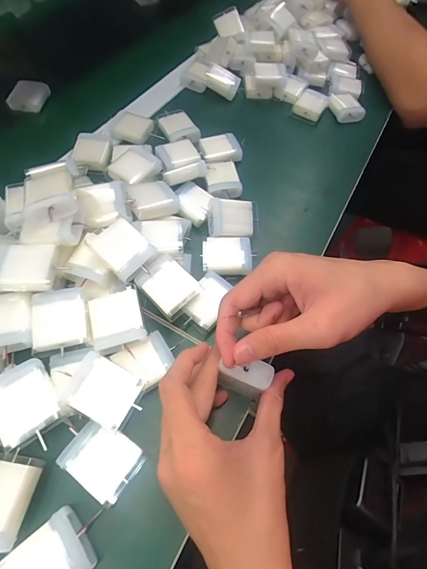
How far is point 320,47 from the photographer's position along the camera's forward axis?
519 mm

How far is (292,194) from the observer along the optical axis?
1.340ft

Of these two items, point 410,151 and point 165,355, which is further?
point 410,151

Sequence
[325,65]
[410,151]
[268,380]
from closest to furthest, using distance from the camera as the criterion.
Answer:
[268,380]
[325,65]
[410,151]

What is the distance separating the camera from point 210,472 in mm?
205

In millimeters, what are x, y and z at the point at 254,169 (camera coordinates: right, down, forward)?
(53, -151, 426)

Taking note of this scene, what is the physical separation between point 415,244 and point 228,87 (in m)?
0.669

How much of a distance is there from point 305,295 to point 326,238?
6.98 inches

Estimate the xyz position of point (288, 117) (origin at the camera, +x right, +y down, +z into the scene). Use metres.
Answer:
(0.114, -0.256, 0.490)

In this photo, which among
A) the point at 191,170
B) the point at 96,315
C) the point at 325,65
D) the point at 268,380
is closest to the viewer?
the point at 268,380

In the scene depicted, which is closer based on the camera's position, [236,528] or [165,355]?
[236,528]

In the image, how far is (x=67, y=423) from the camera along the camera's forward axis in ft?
0.875

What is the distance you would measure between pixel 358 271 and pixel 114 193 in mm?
230

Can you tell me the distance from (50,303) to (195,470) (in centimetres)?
17.7

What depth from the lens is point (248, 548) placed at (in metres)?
0.205

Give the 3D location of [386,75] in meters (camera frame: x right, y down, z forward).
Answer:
(0.267, -0.324, 0.487)

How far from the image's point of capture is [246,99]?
49.5 centimetres

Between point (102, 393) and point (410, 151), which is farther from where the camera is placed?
point (410, 151)

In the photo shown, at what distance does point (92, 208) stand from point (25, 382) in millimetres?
159

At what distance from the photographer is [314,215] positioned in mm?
400

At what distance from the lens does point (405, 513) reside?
35.7 cm

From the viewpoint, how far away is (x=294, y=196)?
16.03 inches

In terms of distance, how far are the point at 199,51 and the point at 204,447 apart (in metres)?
0.586
